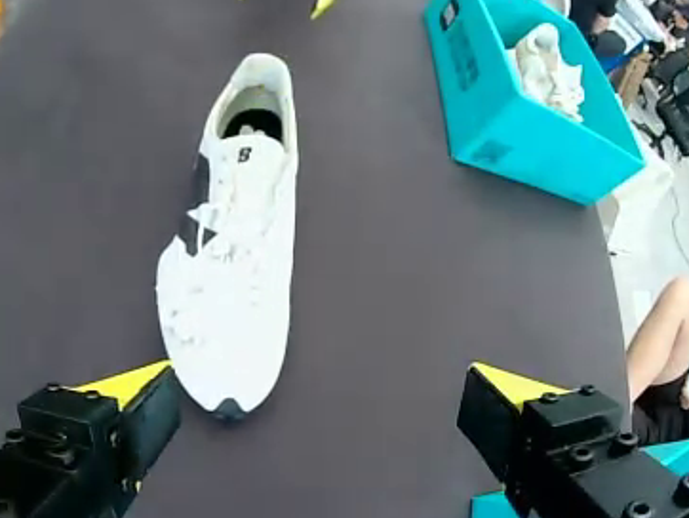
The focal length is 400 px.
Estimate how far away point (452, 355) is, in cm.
38.4
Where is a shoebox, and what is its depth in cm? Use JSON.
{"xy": [509, 136], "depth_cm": 45.0}
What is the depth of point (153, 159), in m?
0.374
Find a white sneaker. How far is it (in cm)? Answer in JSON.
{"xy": [225, 269], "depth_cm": 27.8}
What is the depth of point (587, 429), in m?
0.063
